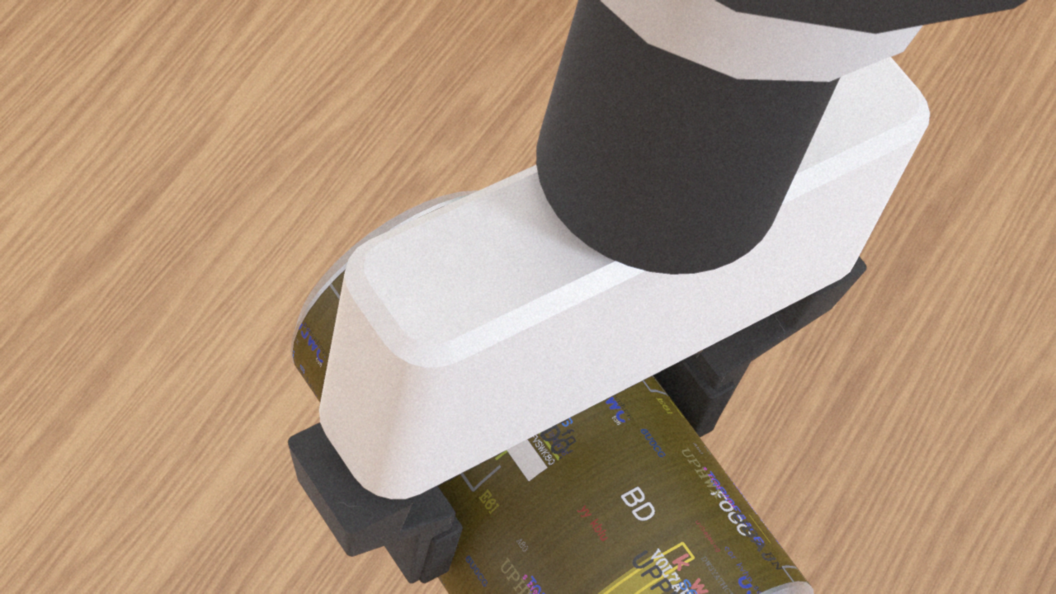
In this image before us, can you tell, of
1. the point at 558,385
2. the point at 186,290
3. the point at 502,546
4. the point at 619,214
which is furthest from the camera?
the point at 186,290

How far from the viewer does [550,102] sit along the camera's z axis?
1.297 ft

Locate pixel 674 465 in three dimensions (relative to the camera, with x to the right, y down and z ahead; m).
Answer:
(0.031, 0.036, 0.479)

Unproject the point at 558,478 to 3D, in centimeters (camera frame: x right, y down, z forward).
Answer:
(0.7, 3.8, 47.3)

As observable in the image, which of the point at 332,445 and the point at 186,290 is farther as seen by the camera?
the point at 186,290

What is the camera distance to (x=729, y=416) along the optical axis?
5.074ft

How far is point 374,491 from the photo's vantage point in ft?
1.396

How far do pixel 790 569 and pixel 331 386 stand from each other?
0.387ft

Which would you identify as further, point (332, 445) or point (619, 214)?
point (332, 445)

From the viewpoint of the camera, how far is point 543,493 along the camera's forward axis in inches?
18.60

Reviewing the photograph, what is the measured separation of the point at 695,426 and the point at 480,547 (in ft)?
0.206

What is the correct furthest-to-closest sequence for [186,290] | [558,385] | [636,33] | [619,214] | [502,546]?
[186,290] > [502,546] > [558,385] > [619,214] > [636,33]

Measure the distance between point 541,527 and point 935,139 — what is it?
1.296 m

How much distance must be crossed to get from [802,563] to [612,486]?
102.0 centimetres

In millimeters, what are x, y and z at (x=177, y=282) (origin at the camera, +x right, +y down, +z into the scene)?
(-253, -10, 1619)

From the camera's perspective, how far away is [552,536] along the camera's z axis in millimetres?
469

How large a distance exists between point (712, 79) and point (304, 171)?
1.355 meters

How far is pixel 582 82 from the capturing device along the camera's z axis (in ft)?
1.228

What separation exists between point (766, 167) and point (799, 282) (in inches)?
3.41

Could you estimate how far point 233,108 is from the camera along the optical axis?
173.3cm

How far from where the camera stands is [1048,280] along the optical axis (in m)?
1.628

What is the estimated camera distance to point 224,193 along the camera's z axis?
167.6 cm

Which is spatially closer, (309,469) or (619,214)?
(619,214)
